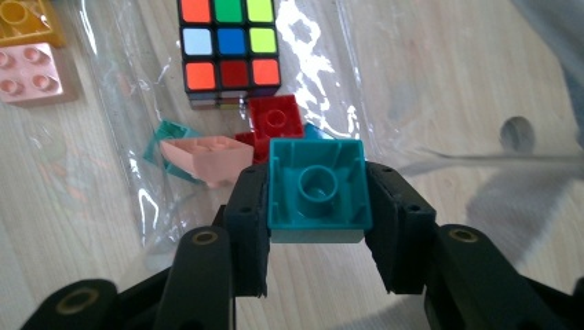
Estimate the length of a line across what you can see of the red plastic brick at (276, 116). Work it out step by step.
Real span ≈ 4.5 cm
Edge pixels: (241, 141), (296, 104)
Apparent span = √((296 − 241)² + (141 − 104)²) = 66 px
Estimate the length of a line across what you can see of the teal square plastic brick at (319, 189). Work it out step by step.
Real span ≈ 3.3 cm
Edge pixels: (319, 138), (319, 242)
Apparent span = 242 − 138 = 104 px
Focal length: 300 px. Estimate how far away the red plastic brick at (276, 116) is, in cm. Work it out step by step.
Depth = focal length × real span ÷ apparent span = 300 × 4.5 ÷ 66 = 20.5 cm
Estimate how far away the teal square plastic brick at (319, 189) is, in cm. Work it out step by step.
Depth = focal length × real span ÷ apparent span = 300 × 3.3 ÷ 104 = 9.5 cm
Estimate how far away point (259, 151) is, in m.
0.20
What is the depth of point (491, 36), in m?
0.30
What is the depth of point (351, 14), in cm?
25.4
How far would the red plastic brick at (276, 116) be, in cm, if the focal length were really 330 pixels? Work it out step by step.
Depth = focal length × real span ÷ apparent span = 330 × 4.5 ÷ 66 = 22.5 cm
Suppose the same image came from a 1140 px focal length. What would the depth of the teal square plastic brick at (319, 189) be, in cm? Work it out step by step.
Depth = focal length × real span ÷ apparent span = 1140 × 3.3 ÷ 104 = 36.2 cm
